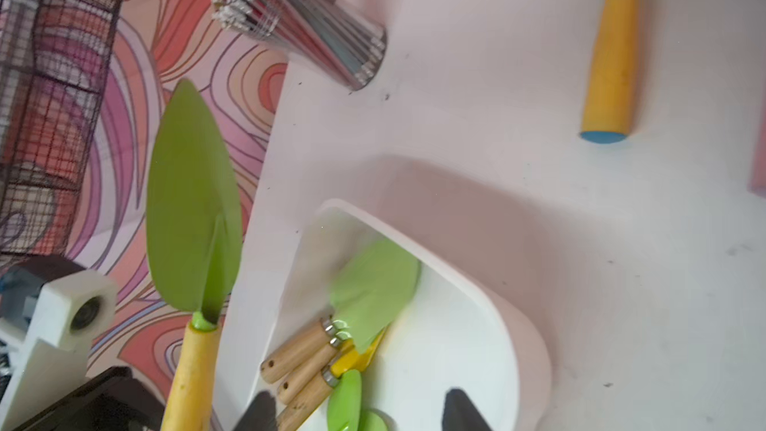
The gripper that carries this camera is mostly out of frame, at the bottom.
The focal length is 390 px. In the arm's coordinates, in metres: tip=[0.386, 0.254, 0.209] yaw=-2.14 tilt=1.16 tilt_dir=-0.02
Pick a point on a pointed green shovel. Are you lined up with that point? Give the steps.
Pointed green shovel: pixel (194, 208)
Spot straight below the gripper: (636, 399)
Gap right in the image ≈ -0.106 m
Gap up in the image ≈ 0.078 m
Image right, in the arm's axes = (cos(yaw), sin(yaw)) = (cos(-2.14), sin(-2.14)) = (-0.539, -0.842)
Image up, in the arm's axes = (-sin(yaw), cos(yaw)) = (0.842, -0.539)
Move = gap right · image right + gap up · image up = -0.106 · (-0.539, -0.842) + 0.078 · (0.842, -0.539) = (0.123, 0.047) m
New position = tip + move = (0.386, 0.254) + (0.123, 0.047) = (0.509, 0.301) m
Length of the move = √(0.123² + 0.047²) = 0.132 m
Lined up (within 0.02 m)? 0.132 ≥ 0.02, so no
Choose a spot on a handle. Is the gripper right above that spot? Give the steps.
Handle: pixel (611, 90)
Spot straight below the gripper: (636, 399)
Gap right in the image ≈ 0.036 m (measured parallel to the ground, though from here the point appears left of the landing spot)
Gap up in the image ≈ 0.155 m
Image right, in the arm's axes = (cos(yaw), sin(yaw)) = (cos(-2.14), sin(-2.14)) = (-0.539, -0.842)
Image up, in the arm's axes = (-sin(yaw), cos(yaw)) = (0.842, -0.539)
Move = gap right · image right + gap up · image up = 0.036 · (-0.539, -0.842) + 0.155 · (0.842, -0.539) = (0.111, -0.114) m
New position = tip + move = (0.386, 0.254) + (0.111, -0.114) = (0.497, 0.140) m
Length of the move = √(0.111² + (-0.114)²) = 0.159 m
Lined up (within 0.02 m)? 0.159 ≥ 0.02, so no
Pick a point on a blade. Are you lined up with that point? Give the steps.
Blade: pixel (373, 287)
Spot straight below the gripper: (636, 399)
Gap right in the image ≈ -0.188 m
Gap up in the image ≈ 0.082 m
Image right, in the arm's axes = (cos(yaw), sin(yaw)) = (cos(-2.14), sin(-2.14)) = (-0.539, -0.842)
Image up, in the arm's axes = (-sin(yaw), cos(yaw)) = (0.842, -0.539)
Move = gap right · image right + gap up · image up = -0.188 · (-0.539, -0.842) + 0.082 · (0.842, -0.539) = (0.170, 0.114) m
New position = tip + move = (0.386, 0.254) + (0.170, 0.114) = (0.556, 0.368) m
Length of the move = √(0.170² + 0.114²) = 0.205 m
Lined up (within 0.02 m)? 0.205 ≥ 0.02, so no
